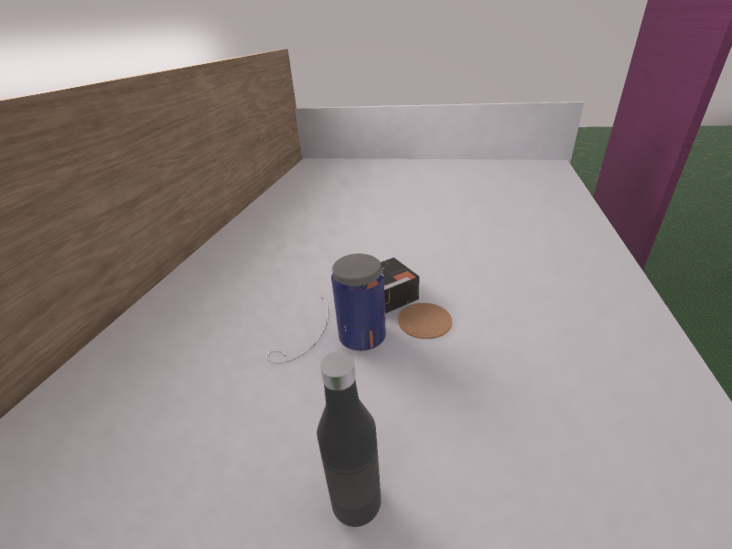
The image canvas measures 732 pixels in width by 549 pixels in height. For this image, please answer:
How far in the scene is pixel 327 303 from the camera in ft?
2.597

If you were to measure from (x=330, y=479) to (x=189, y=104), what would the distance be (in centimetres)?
95.2

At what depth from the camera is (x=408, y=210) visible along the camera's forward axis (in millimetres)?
1160

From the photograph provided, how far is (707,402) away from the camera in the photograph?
0.549 metres

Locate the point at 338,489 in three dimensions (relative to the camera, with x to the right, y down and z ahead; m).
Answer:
(-0.029, 0.225, 0.402)

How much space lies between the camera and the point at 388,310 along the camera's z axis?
757mm

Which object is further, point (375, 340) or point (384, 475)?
point (375, 340)

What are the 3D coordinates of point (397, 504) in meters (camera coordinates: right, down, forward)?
(0.037, 0.273, 0.457)

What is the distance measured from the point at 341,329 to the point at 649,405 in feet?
1.537

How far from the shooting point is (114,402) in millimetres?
612

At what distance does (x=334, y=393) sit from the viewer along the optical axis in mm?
340

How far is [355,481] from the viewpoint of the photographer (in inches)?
15.32

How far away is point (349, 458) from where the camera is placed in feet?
1.203

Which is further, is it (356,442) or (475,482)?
(475,482)

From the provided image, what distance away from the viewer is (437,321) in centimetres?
72.3

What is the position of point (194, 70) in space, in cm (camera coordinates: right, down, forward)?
(-43.6, -51.8, 98.1)

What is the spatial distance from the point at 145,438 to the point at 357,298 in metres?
0.365

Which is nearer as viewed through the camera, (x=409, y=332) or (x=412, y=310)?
(x=409, y=332)

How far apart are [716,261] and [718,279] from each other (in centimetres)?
19.3

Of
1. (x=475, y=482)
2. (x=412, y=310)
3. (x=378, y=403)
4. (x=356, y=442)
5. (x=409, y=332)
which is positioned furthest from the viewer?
(x=412, y=310)

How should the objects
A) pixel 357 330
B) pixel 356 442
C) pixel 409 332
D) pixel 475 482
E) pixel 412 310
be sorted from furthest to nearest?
pixel 412 310
pixel 409 332
pixel 357 330
pixel 475 482
pixel 356 442

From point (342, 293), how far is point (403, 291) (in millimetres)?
181

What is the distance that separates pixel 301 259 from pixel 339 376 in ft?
2.149
